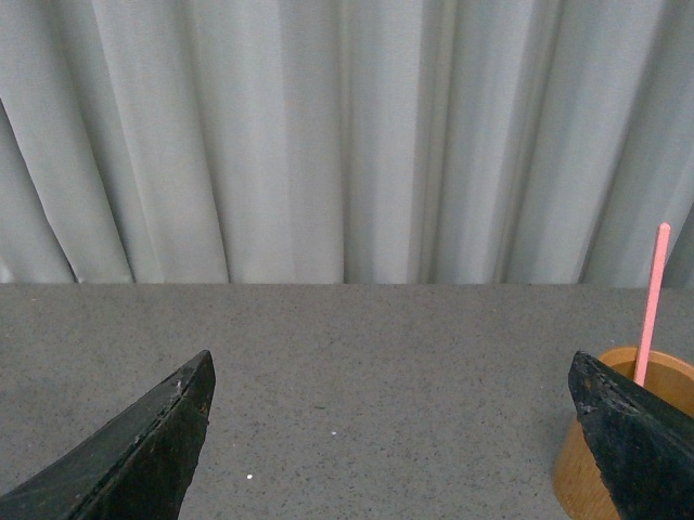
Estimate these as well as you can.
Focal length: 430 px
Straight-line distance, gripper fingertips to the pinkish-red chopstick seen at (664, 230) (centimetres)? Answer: 31.6
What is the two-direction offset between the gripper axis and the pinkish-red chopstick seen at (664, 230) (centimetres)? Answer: right 22.5, then down 6.6
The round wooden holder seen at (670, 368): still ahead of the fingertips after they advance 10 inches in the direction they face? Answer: No.
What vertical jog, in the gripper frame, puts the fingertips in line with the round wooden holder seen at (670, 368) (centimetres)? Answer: down 15.7
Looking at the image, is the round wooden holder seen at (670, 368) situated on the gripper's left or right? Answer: right
